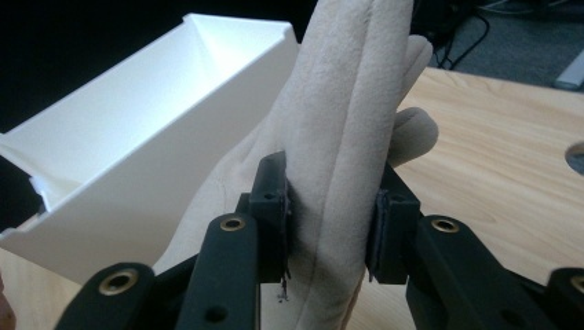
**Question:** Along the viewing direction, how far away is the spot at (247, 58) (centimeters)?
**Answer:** 38.5 cm

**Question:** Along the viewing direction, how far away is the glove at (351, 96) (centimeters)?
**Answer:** 7.5 cm

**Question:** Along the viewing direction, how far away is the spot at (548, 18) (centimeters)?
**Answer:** 138.5 cm

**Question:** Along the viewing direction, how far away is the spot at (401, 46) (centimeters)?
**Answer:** 7.2 cm

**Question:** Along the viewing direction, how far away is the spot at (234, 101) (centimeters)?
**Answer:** 26.6 cm

